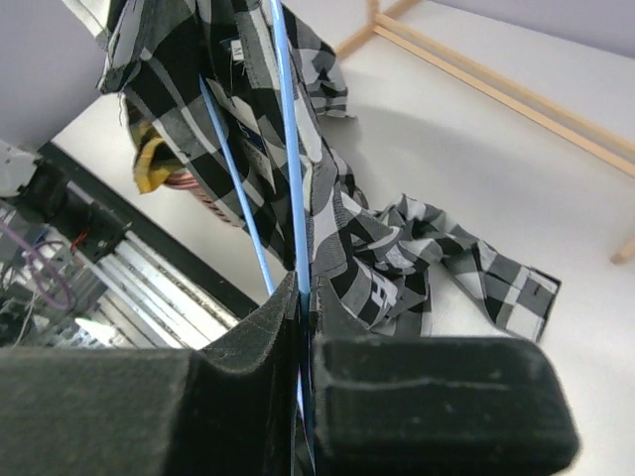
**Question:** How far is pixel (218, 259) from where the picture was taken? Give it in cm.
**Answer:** Roughly 62.7 cm from the viewpoint.

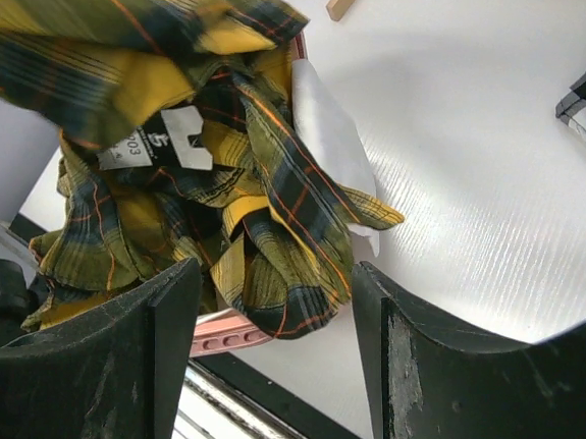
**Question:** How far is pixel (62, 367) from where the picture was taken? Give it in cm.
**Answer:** Roughly 6.1 cm from the viewpoint.

